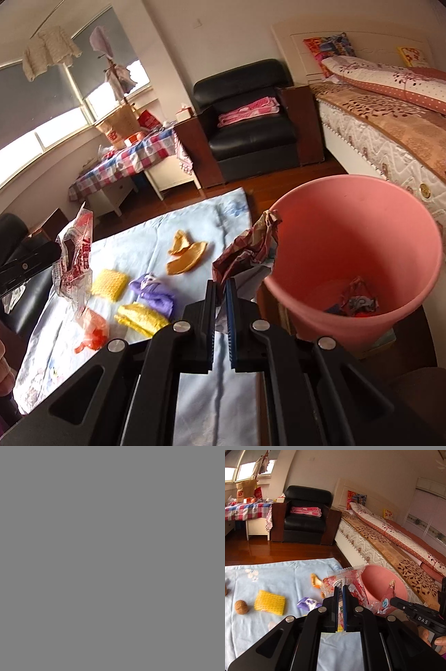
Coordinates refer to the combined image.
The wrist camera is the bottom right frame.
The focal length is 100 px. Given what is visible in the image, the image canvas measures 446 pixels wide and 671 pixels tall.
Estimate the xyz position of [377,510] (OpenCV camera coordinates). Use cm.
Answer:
(92.6, -111.7, 199.7)

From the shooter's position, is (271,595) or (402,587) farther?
(402,587)

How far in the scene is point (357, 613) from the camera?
0.236ft

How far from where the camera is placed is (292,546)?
1295 mm

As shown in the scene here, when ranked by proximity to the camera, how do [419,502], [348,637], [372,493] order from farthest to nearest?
[419,502] > [372,493] > [348,637]

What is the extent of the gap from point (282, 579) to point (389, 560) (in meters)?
0.664

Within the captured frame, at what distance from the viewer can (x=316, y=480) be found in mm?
1442

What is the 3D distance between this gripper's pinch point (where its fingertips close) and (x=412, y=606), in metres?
0.139

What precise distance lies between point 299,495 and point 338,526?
85.4 cm

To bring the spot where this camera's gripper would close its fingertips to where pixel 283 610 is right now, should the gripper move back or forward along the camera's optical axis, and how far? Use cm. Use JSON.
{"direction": "forward", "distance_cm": 8.2}

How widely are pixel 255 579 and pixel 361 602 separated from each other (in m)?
0.297

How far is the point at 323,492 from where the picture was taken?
60.24 inches

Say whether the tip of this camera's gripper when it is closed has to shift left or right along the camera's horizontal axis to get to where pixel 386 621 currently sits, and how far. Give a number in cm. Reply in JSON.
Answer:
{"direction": "right", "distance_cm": 3.1}

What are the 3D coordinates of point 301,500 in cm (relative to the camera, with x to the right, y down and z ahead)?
(-56.1, -96.7, 143.3)

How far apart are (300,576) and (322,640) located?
199 mm

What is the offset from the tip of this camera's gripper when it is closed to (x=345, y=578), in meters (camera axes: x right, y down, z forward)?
(0.009, -0.011, 0.019)

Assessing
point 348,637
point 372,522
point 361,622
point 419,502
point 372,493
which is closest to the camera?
point 361,622

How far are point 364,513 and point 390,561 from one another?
95.6cm

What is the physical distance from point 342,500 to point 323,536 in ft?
2.790

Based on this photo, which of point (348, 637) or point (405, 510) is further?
point (405, 510)

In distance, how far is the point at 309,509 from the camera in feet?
4.678

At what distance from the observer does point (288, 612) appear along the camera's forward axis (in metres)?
0.214

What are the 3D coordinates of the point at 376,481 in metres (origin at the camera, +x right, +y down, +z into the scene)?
(0.849, -1.712, 1.654)

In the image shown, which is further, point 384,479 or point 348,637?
point 384,479

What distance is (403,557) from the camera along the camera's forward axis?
0.687 meters

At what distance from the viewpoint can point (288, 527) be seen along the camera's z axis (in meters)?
1.166

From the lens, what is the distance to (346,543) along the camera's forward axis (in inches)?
48.55
